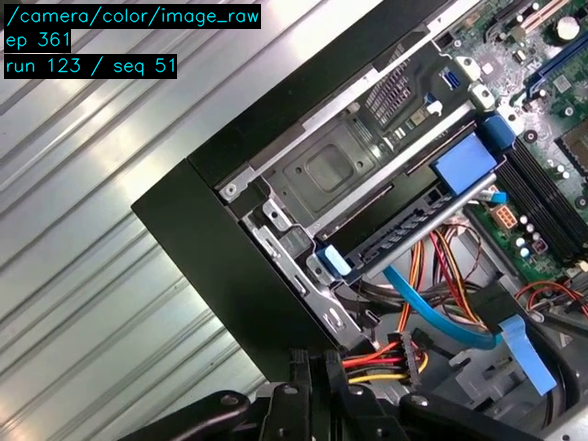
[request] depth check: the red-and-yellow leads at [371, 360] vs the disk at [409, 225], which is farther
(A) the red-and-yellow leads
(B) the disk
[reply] B
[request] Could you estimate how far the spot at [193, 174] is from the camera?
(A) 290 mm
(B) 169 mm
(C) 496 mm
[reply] B
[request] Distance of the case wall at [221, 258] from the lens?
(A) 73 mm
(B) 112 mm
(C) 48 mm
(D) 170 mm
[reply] D
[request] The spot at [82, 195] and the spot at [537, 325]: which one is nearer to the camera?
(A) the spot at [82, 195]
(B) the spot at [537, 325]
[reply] B
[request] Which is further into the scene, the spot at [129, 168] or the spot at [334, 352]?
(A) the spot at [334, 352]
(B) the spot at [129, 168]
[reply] B
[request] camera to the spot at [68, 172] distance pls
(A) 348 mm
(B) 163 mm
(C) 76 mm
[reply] A
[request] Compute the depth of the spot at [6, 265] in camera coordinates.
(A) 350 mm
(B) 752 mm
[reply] A
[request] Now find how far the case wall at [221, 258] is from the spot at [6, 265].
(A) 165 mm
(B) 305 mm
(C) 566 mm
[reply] B
